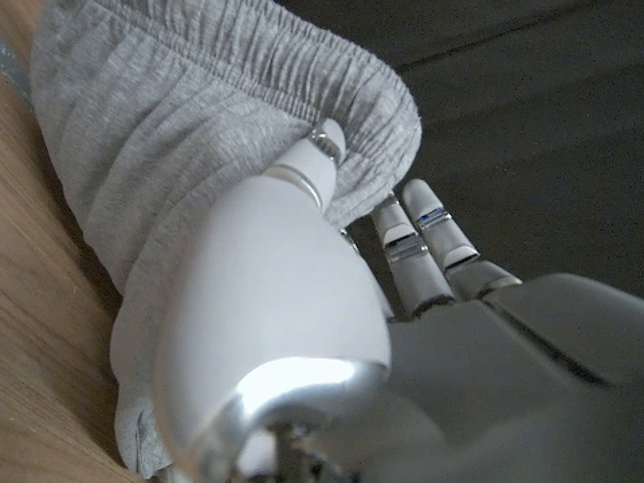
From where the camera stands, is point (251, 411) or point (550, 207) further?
point (550, 207)

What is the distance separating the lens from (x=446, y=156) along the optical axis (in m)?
0.492

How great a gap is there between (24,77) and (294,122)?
24.7 centimetres

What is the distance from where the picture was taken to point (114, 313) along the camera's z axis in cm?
25.5

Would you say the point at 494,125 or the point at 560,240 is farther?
the point at 560,240

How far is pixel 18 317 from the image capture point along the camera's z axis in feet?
0.601

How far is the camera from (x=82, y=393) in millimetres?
214

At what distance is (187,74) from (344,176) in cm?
8.6

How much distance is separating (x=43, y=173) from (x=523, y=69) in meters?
0.541

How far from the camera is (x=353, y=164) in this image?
0.414ft

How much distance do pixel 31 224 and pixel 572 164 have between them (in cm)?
65.6

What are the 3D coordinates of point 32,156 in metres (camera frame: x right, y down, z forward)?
(-0.222, -0.060, 0.212)

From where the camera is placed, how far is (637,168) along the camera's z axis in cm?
47.8

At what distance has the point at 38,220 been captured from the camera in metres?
0.207

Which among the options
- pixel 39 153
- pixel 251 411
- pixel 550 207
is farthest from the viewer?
pixel 550 207

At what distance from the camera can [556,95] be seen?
433 millimetres

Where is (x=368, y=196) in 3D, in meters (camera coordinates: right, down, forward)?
(0.019, -0.017, 0.131)

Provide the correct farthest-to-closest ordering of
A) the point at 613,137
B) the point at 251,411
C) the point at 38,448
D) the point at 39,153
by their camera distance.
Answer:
the point at 613,137 > the point at 39,153 > the point at 38,448 > the point at 251,411

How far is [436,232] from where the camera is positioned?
0.129 metres

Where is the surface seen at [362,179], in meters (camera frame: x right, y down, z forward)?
(0.017, -0.024, 0.128)

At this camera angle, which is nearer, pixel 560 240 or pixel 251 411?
pixel 251 411

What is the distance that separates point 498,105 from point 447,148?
0.077 metres

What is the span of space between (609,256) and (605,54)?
32.8 cm
